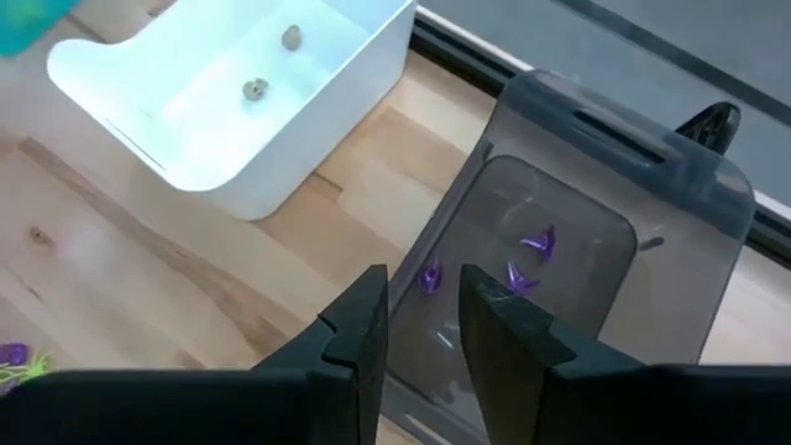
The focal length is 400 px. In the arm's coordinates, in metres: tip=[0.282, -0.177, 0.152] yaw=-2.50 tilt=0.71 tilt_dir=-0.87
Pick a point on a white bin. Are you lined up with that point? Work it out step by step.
White bin: at (235, 100)
Where the gripper would land, going straight down: (422, 331)
Error right in the picture ≈ -0.139 m
Error up in the picture ≈ 0.166 m
Picture right, in the arm's axes = (cos(yaw), sin(yaw)) = (cos(-2.50), sin(-2.50)) = (-0.801, -0.598)
Picture up, in the arm's axes = (-sin(yaw), cos(yaw)) = (0.598, -0.801)
Move = error right * picture right + error up * picture up = -0.139 * (-0.801, -0.598) + 0.166 * (0.598, -0.801) = (0.211, -0.050) m
Goal = tip + move = (0.282, -0.177) + (0.211, -0.050) = (0.493, -0.227) m
Distance to move = sqrt(0.211^2 + (-0.050)^2) = 0.217 m
Lined up (within 0.02 m)? 0.217 >= 0.02, so no
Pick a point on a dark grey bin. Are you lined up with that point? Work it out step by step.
Dark grey bin: at (593, 247)
Where the gripper would land, going straight down: (422, 331)
Error right in the picture ≈ 0.116 m
Error up in the picture ≈ 0.055 m
Picture right, in the arm's axes = (cos(yaw), sin(yaw)) = (cos(-2.50), sin(-2.50)) = (-0.801, -0.598)
Picture up, in the arm's axes = (-sin(yaw), cos(yaw)) = (0.598, -0.801)
Move = error right * picture right + error up * picture up = 0.116 * (-0.801, -0.598) + 0.055 * (0.598, -0.801) = (-0.060, -0.113) m
Goal = tip + move = (0.282, -0.177) + (-0.060, -0.113) = (0.222, -0.290) m
Distance to move = sqrt((-0.060)^2 + (-0.113)^2) = 0.128 m
Lined up (within 0.02 m)? 0.128 >= 0.02, so no
